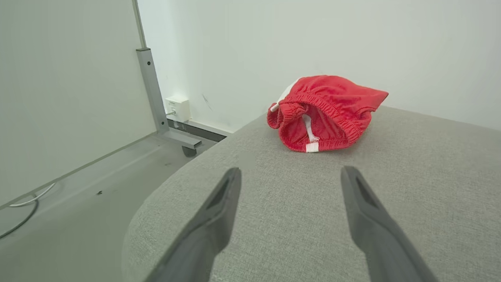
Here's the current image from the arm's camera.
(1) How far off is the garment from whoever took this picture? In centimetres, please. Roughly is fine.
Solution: 32
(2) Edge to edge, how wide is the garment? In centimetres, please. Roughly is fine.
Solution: 13
